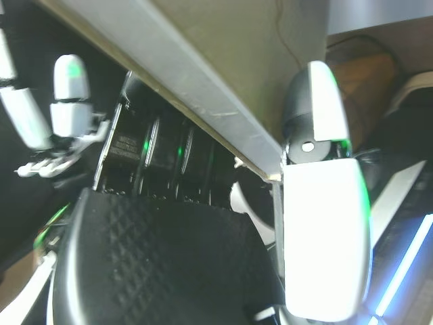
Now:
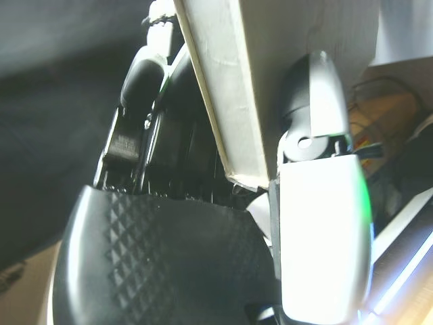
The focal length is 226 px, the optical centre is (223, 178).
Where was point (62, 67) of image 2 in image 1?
out of view
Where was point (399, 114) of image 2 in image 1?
[376, 81]
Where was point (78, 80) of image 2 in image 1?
out of view
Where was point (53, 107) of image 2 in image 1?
out of view
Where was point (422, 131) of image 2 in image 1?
[403, 101]
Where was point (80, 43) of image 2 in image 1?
out of view
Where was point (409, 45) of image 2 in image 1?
out of view
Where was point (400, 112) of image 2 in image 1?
[377, 79]
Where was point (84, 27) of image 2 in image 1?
out of view
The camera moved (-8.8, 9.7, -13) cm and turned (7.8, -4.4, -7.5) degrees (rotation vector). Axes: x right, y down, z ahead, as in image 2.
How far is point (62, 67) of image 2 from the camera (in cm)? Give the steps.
Same point in image 1: out of view, so can't triangulate
Depth by eye ≈ 60.0 cm
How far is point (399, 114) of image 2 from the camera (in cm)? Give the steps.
Same point in image 1: (376, 81)
Lens distortion: too large to triangulate
Depth by eye ≈ 81.2 cm
